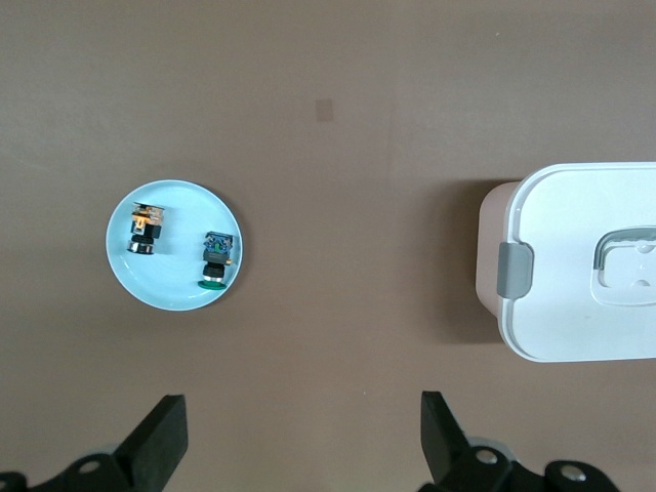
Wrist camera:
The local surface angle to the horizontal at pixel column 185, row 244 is 1°.
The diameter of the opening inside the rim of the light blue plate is 17.1 cm.
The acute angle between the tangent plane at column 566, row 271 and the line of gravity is 90°.
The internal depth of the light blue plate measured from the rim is 1.6 cm.
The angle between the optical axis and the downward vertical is 10°.
